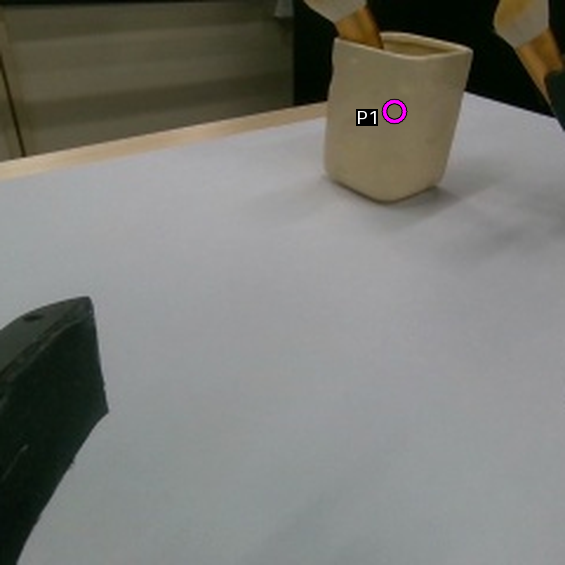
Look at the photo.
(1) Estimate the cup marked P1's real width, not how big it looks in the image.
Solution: ~9.9cm.
